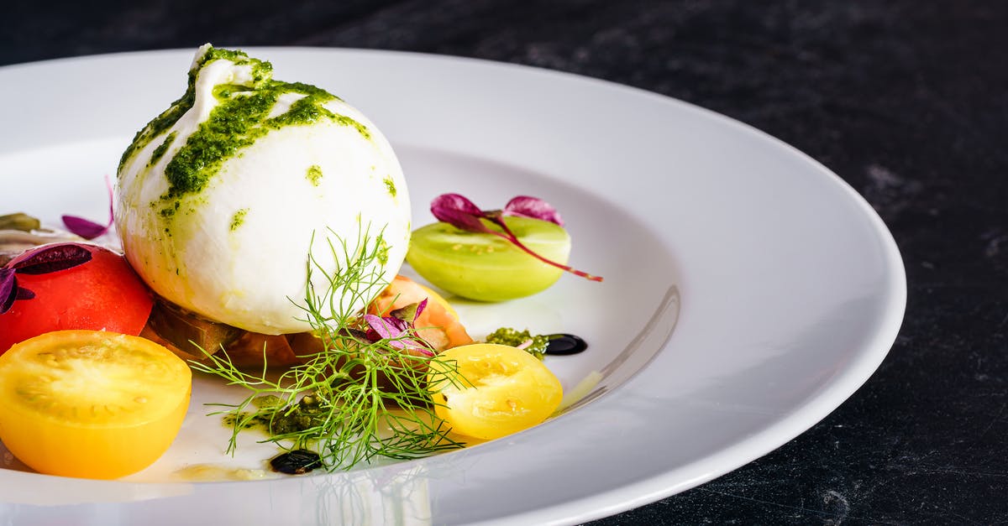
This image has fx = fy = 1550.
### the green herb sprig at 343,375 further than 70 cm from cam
no

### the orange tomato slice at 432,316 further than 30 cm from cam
yes

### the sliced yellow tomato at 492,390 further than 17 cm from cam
yes

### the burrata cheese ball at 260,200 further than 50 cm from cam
no

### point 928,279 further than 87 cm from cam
no

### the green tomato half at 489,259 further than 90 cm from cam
no

